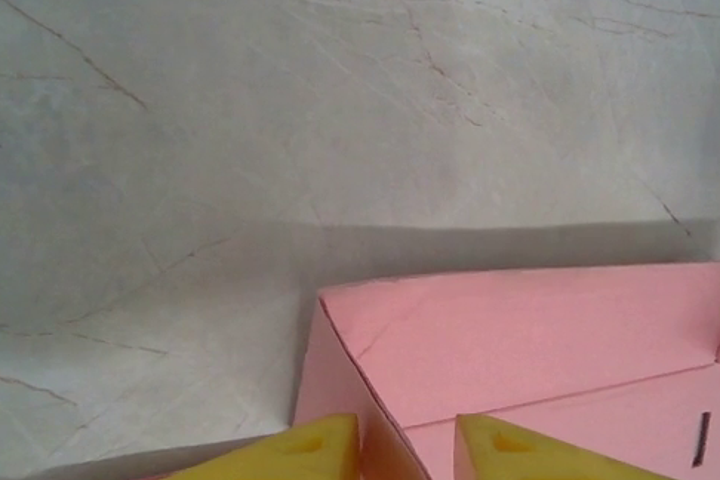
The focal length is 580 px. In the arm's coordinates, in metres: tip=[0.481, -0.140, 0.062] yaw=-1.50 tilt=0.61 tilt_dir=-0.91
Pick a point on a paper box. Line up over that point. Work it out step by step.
Paper box: at (560, 331)
Where the gripper would land: (406, 445)
Offset right in the picture ≈ 0.067 m
Offset up in the picture ≈ -0.002 m
Picture right, in the arm's axes = (cos(yaw), sin(yaw)) = (cos(-1.50), sin(-1.50)) = (0.071, -0.997)
Picture up, in the arm's axes = (-sin(yaw), cos(yaw)) = (0.997, 0.071)
Move = offset right * picture right + offset up * picture up = 0.067 * (0.071, -0.997) + (-0.002) * (0.997, 0.071) = (0.003, -0.067) m
Goal = tip + move = (0.481, -0.140) + (0.003, -0.067) = (0.484, -0.207) m
Length of the move = sqrt(0.003^2 + (-0.067)^2) = 0.067 m
Already lined up (within 0.02 m)? 0.067 >= 0.02, so no
